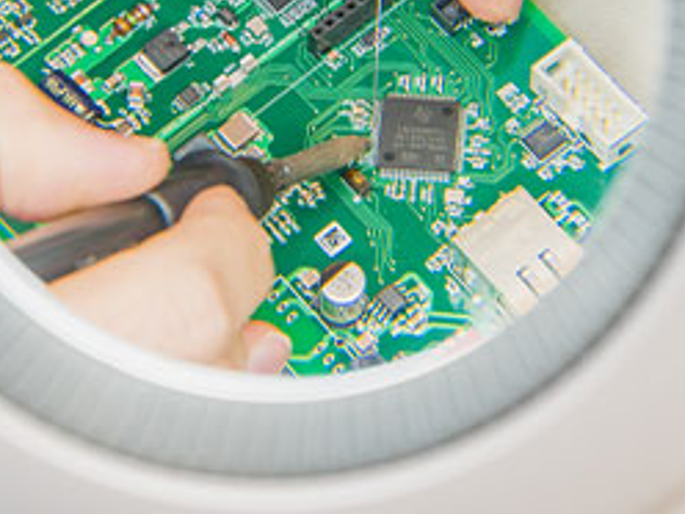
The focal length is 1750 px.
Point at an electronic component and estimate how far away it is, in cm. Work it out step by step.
Pixel: (586, 100)
Edge pixels: (545, 56), (631, 150)
Size in the image = √((631 - 545)² + (150 - 56)²) = 127 px
Real size ≈ 2.0 cm
Distance = focal length · real size / size in the image = 1750 · 2.0 / 127 = 27.6 cm
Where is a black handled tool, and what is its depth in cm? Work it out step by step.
Pixel: (172, 200)
Edge pixels: (17, 255), (368, 139)
Size in the image = √((368 - 17)² + (255 - 139)²) = 370 px
Real size ≈ 5.6 cm
Distance = focal length · real size / size in the image = 1750 · 5.6 / 370 = 26.5 cm
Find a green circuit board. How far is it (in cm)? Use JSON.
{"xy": [307, 75], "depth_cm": 27.6}
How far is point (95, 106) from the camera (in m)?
0.274
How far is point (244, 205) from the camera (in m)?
0.263
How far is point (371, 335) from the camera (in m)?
0.264
